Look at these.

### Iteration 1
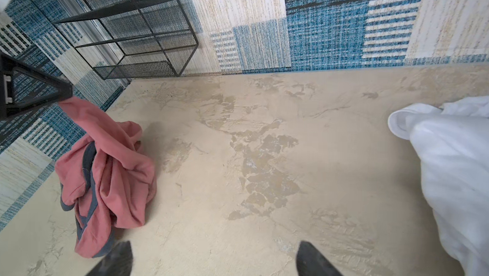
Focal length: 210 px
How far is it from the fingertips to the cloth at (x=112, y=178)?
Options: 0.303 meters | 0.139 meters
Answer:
0.303 meters

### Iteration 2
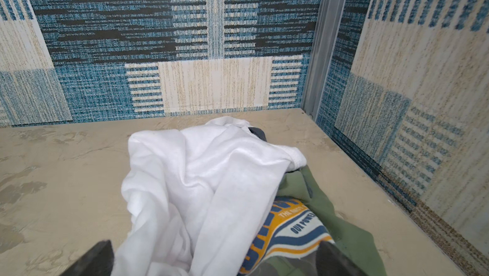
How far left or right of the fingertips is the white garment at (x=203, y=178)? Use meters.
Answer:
0.009 meters left
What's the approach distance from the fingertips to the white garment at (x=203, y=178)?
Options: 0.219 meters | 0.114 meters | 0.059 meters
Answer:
0.114 meters
